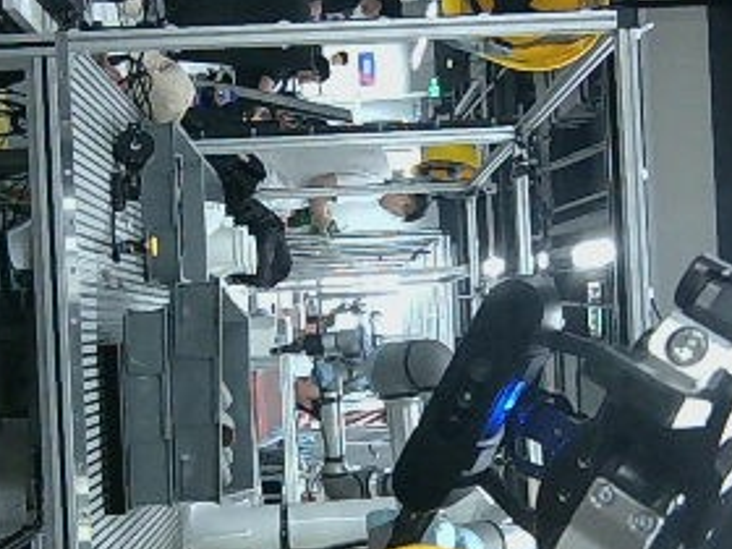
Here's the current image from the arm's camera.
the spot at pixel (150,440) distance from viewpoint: 2.14 m.
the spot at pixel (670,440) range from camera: 0.30 m.
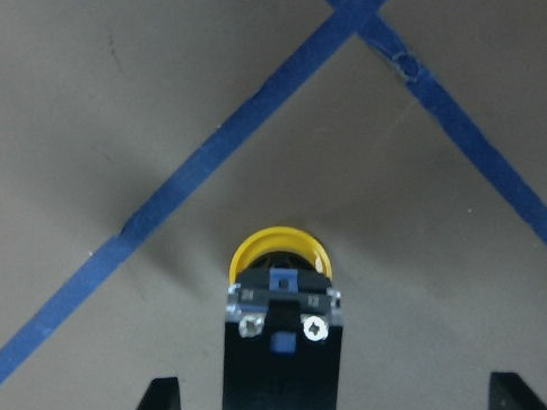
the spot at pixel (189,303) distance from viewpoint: 0.21 m.
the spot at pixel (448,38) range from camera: 0.18 m.
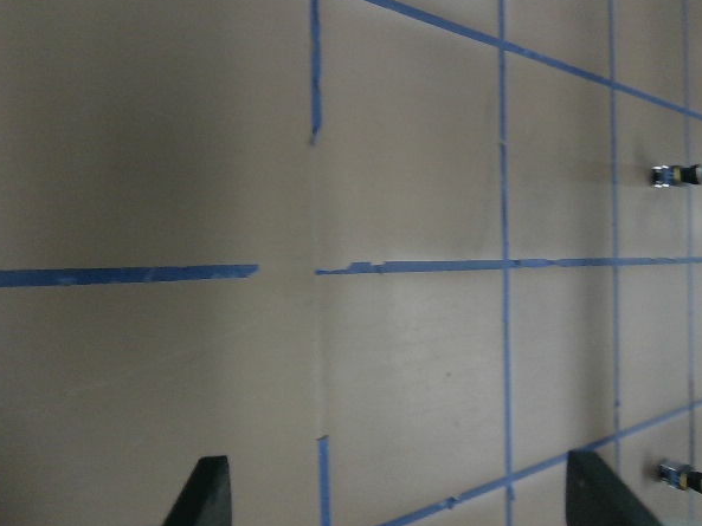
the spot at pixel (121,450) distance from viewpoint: 0.37 m.
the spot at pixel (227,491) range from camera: 0.14 m.
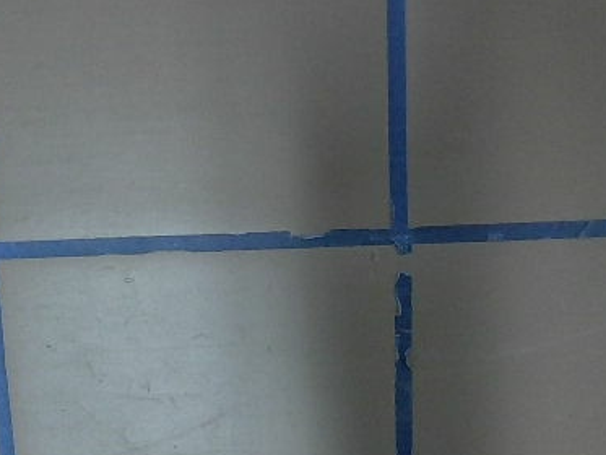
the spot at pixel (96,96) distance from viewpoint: 0.42 m.
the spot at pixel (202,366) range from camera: 0.44 m.
